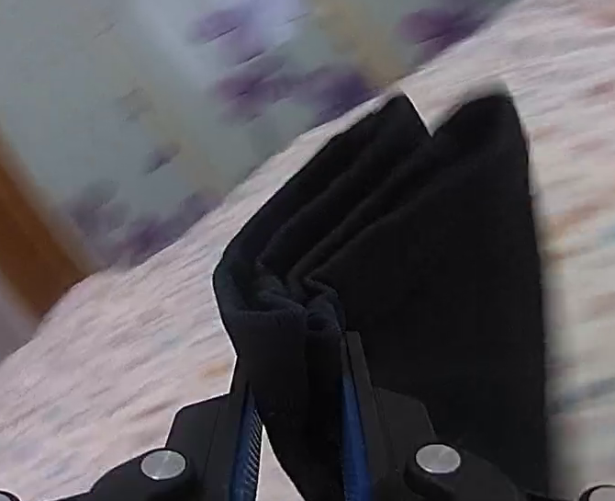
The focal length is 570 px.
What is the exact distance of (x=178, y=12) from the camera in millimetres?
2041

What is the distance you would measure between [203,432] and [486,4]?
220.4 centimetres

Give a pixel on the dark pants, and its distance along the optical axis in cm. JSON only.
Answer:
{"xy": [393, 238], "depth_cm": 13.5}

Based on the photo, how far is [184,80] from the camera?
214.9cm

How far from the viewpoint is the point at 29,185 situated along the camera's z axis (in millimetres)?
2371

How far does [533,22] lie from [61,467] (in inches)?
38.07

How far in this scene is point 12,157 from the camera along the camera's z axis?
7.626 ft

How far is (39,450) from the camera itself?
2.283 ft

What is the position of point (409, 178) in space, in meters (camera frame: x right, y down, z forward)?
(0.026, -0.018, 0.142)

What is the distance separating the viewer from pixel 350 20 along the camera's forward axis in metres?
2.02

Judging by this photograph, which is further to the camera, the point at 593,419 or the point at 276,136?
the point at 276,136

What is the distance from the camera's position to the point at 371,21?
2.01m

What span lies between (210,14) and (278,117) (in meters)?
0.49

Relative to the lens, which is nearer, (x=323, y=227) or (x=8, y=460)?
(x=323, y=227)

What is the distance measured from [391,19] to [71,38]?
1314mm

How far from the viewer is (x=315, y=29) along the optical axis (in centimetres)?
204.0

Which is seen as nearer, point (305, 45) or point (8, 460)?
point (8, 460)

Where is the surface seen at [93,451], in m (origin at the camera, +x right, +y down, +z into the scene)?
(-0.247, 0.237, 0.598)
